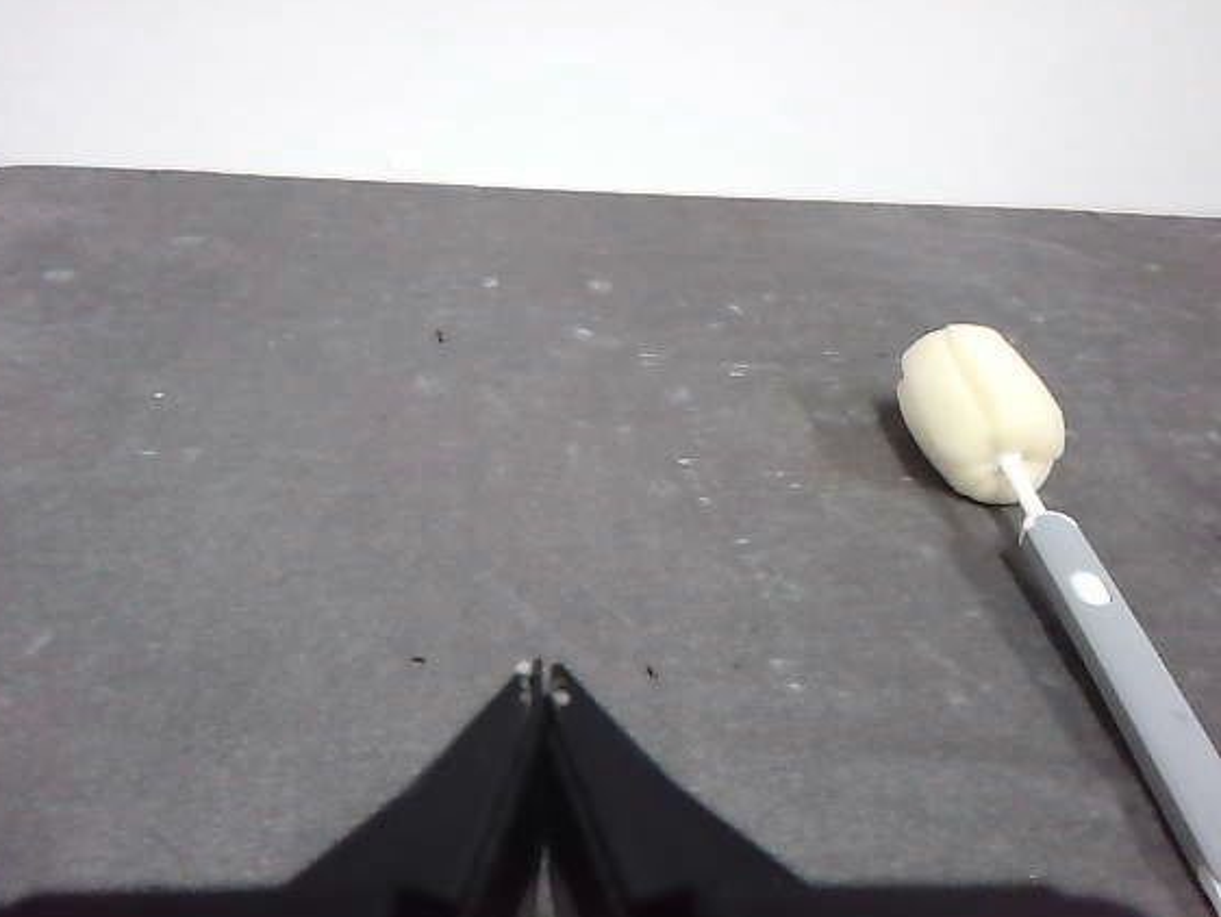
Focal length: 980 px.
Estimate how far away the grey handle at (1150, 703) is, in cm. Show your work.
Physical size ≈ 2.0 cm
Opposite edges: (1117, 721), (1178, 689)
Size in pixels = √((1178 − 1117)² + (721 − 689)²) = 69 px
Distance from the camera = focal length × physical size / size in pixels = 980 × 2.0 / 69 = 28.4 cm
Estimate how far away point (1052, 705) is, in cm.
30.6
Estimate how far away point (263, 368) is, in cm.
46.0
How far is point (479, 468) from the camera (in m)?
0.400
